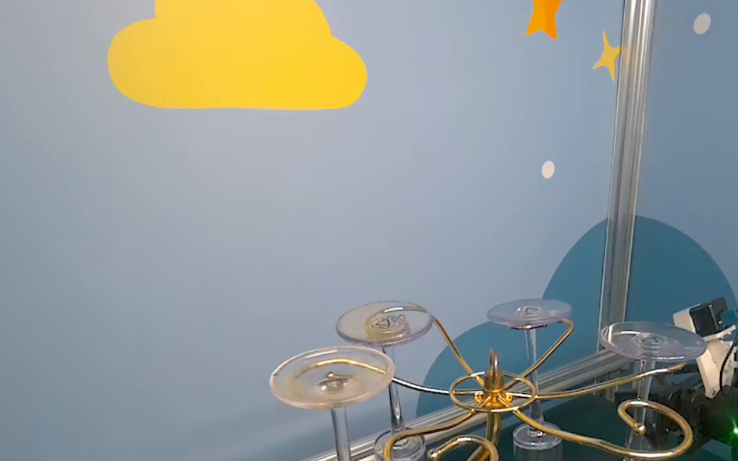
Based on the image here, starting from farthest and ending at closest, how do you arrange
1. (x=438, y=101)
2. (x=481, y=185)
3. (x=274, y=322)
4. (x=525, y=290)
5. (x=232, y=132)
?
(x=525, y=290)
(x=481, y=185)
(x=438, y=101)
(x=274, y=322)
(x=232, y=132)

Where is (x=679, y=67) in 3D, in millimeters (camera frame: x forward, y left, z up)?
(790, -472, 230)

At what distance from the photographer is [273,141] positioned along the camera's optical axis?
0.64 m

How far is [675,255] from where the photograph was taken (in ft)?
2.65

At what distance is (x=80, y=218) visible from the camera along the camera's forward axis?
1.874ft

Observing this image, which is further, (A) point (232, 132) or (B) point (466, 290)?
(B) point (466, 290)

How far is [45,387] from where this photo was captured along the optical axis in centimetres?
57.2

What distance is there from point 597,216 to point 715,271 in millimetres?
214

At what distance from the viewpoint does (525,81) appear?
0.77 meters

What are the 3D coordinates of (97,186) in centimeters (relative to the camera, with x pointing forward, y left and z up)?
(57.5, 24.4, 2.9)

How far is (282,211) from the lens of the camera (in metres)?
0.65

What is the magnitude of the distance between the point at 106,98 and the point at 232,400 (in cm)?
31.2

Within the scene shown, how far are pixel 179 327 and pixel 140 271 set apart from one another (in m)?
0.07

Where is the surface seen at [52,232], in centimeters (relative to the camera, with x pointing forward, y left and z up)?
(56.4, 28.1, -1.1)

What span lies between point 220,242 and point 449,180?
0.994 ft

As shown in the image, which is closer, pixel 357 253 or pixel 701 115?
pixel 357 253

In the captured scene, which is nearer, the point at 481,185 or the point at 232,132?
the point at 232,132

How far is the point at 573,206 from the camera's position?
854 mm

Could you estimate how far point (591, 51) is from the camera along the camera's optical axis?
822 mm

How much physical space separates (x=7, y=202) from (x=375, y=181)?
0.35 m

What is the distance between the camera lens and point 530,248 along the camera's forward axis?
0.82 meters

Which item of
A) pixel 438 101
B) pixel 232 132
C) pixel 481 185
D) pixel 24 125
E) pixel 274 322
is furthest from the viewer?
pixel 481 185

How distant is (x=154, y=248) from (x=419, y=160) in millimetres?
322
